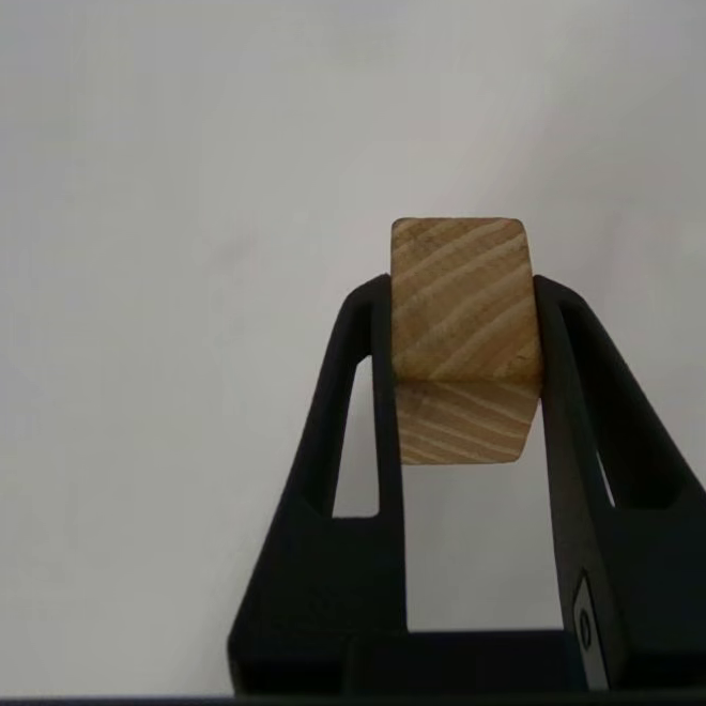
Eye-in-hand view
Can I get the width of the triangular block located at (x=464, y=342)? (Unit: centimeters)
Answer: 2.5 centimeters
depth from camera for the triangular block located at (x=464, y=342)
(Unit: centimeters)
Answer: 11.9 centimeters
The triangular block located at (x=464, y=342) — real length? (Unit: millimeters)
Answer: 47 millimeters
